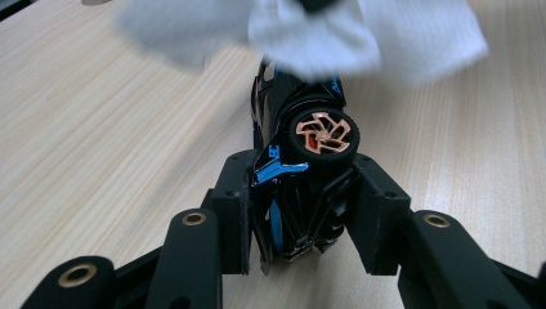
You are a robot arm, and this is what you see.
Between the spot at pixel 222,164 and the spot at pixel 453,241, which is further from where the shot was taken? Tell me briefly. It's the spot at pixel 222,164.
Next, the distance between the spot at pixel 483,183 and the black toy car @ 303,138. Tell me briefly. The distance is about 11.9 centimetres.
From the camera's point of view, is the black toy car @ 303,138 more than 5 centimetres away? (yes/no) yes
